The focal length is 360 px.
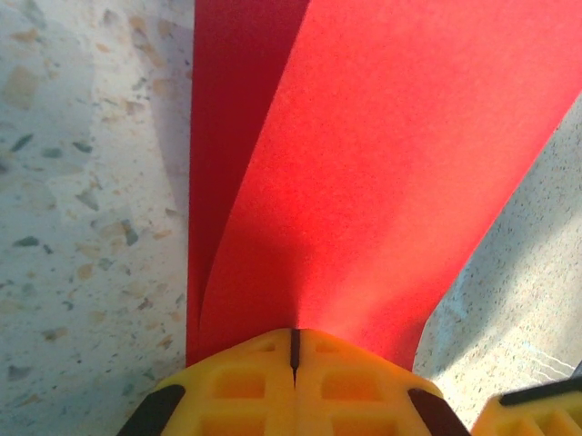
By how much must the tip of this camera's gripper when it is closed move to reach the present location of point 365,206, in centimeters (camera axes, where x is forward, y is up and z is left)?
(0.2, 3.7, -1.9)

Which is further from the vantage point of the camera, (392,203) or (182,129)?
(392,203)

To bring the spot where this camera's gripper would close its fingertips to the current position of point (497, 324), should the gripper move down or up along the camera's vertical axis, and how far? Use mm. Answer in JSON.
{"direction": "down", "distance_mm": 28}

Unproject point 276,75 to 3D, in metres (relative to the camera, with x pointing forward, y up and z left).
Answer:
(0.069, 0.028, 0.003)

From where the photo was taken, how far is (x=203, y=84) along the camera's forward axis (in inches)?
2.47

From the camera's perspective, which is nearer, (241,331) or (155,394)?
(155,394)

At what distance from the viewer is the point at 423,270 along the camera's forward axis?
0.126 meters

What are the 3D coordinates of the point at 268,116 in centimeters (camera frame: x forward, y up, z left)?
(7.1, 2.0, 0.4)

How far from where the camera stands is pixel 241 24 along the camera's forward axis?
6.3cm

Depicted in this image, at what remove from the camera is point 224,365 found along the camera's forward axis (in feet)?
0.232

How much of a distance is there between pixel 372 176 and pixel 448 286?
8.0cm

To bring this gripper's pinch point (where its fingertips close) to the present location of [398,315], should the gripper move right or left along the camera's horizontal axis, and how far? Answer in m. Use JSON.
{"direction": "right", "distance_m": 0.037}

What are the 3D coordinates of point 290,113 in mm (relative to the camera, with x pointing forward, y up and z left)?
(73, 21, 0)

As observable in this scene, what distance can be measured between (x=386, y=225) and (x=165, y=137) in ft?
0.221

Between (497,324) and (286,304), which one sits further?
(497,324)

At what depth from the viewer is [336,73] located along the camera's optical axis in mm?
75

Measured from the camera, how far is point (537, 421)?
117mm

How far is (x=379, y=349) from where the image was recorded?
4.82 inches

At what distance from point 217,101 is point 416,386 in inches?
2.47

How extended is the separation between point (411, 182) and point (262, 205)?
0.166 feet

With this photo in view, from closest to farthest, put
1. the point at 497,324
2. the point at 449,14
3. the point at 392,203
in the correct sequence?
the point at 449,14 → the point at 392,203 → the point at 497,324

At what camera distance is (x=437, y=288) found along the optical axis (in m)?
0.139

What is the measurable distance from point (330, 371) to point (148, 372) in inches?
1.44

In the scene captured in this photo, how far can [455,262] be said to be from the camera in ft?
0.469

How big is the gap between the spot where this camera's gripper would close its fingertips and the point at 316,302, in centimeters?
1.3

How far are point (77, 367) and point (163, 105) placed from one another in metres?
0.048

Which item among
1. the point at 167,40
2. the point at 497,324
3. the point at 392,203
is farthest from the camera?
the point at 497,324
